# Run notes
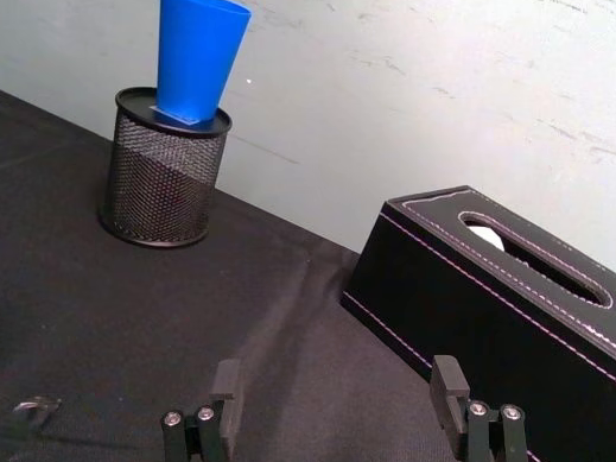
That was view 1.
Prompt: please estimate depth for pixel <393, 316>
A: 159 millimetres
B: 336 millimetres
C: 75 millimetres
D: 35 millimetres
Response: B

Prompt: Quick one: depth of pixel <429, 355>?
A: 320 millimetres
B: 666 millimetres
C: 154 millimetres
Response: A

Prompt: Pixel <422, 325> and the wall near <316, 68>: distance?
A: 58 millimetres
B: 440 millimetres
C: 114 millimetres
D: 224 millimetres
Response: B

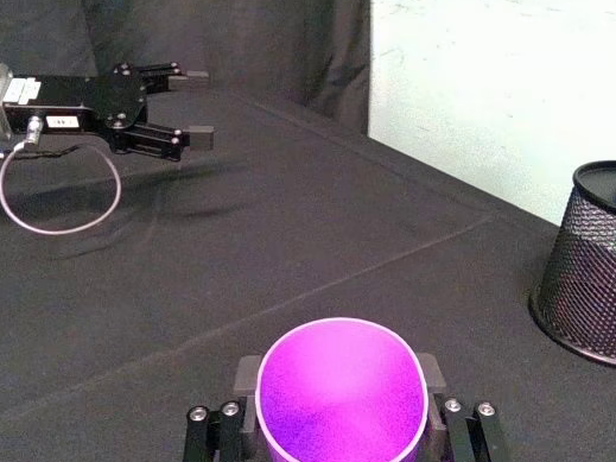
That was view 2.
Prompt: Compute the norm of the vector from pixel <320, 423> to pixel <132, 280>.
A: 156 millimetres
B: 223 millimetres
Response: B

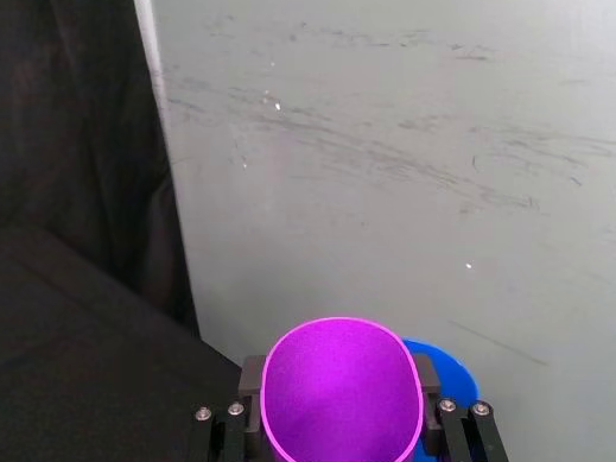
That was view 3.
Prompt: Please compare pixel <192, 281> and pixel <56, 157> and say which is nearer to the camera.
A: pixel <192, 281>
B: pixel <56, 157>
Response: B

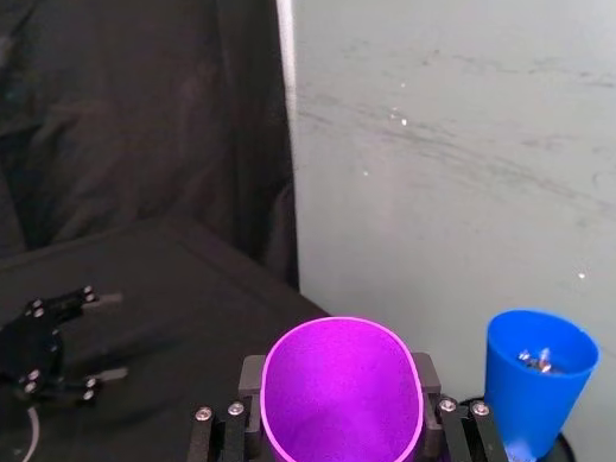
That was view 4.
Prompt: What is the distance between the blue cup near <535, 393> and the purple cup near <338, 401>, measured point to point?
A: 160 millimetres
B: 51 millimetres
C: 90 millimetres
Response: A

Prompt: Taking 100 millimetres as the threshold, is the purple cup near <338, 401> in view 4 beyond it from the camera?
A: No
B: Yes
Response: B

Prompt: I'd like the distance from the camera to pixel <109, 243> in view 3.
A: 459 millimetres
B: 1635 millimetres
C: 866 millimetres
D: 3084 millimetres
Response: C

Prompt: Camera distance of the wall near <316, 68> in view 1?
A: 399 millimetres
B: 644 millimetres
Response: B

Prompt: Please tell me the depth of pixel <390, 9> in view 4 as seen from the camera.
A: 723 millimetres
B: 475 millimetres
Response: A

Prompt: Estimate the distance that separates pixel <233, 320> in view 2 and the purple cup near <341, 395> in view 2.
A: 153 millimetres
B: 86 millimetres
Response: A

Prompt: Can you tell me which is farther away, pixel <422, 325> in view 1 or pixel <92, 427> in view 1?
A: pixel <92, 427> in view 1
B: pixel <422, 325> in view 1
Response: B

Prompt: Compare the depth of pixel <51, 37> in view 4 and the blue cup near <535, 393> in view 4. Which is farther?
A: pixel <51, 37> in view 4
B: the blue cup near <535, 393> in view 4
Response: A

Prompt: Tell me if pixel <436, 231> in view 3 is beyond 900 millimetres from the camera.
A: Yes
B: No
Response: B

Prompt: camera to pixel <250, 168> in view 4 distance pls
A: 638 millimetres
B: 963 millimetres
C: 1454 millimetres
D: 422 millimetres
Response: B

